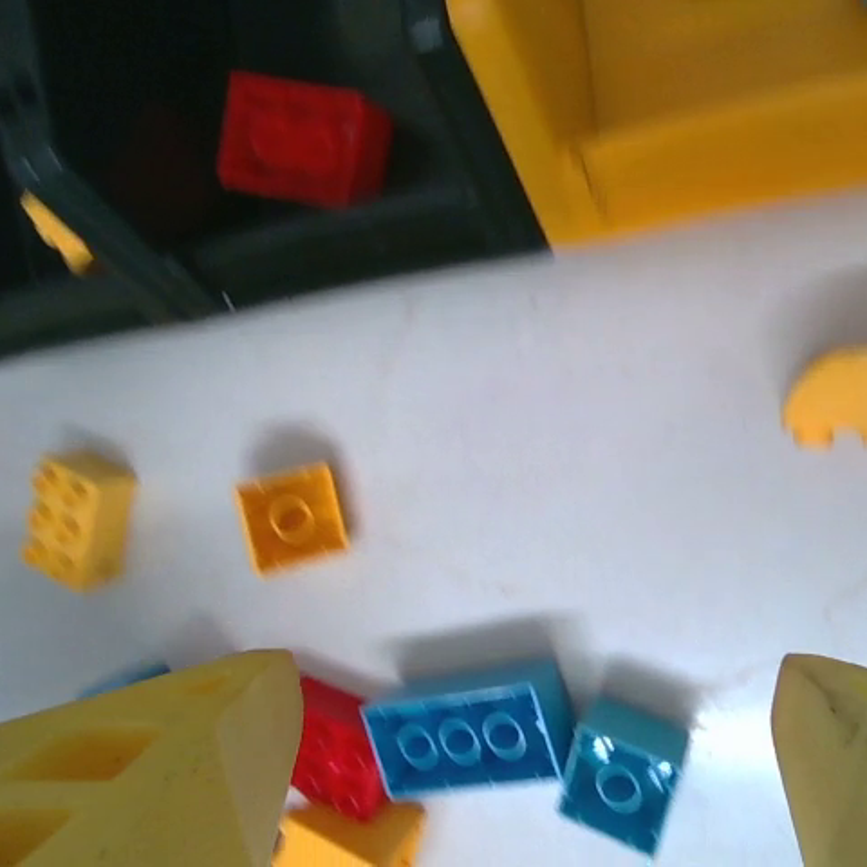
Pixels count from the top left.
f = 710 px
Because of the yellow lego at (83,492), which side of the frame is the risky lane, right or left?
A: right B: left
B

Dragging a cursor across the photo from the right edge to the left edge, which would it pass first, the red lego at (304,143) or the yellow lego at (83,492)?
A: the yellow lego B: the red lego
B

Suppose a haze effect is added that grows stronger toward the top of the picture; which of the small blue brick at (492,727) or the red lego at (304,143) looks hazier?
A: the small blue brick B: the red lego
B

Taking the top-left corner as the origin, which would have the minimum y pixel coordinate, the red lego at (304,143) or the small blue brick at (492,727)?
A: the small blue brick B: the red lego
B

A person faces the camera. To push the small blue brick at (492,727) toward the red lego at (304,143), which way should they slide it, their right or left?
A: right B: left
A

